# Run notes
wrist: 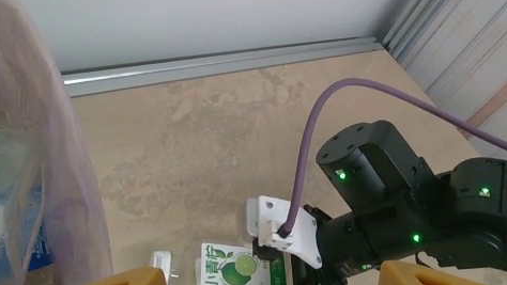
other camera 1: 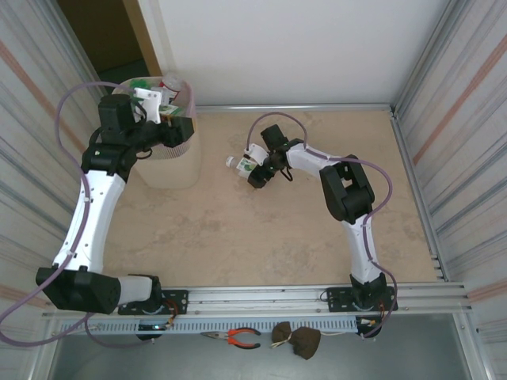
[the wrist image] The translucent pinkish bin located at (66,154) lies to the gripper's left.
